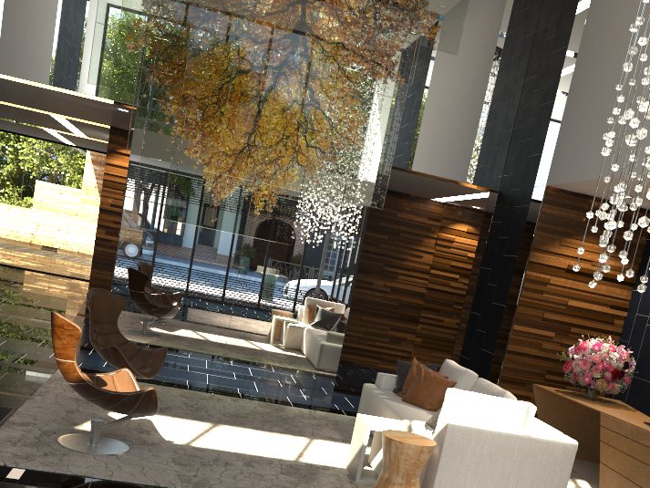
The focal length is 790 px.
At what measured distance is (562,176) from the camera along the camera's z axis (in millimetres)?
8232

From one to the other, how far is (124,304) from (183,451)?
2.15 m

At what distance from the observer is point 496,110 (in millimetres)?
9907

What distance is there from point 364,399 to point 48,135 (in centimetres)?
1084

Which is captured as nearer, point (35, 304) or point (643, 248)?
point (643, 248)

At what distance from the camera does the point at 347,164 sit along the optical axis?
871 centimetres

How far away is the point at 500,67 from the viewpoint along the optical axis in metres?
9.90

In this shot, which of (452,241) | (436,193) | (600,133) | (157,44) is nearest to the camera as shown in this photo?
(600,133)

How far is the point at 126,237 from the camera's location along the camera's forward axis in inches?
364

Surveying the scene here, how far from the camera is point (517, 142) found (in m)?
9.70

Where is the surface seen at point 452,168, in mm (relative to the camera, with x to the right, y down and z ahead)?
(1538, -878, 9842)

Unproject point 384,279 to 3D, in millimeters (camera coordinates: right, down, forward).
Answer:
(948, 573, 12741)

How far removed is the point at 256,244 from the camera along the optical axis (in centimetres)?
949

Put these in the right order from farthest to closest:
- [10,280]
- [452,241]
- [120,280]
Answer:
[10,280], [452,241], [120,280]

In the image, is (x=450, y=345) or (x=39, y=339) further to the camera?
(x=450, y=345)

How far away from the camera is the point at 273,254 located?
952 cm

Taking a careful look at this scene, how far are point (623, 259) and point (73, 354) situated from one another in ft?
11.3

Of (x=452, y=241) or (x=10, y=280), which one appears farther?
(x=10, y=280)

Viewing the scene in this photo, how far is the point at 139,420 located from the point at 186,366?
3.00 m

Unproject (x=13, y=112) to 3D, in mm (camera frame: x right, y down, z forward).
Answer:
(-4876, -1978, 13159)

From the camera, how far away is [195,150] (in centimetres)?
846

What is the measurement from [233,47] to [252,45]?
0.19 meters

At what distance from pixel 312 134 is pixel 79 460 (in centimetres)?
462
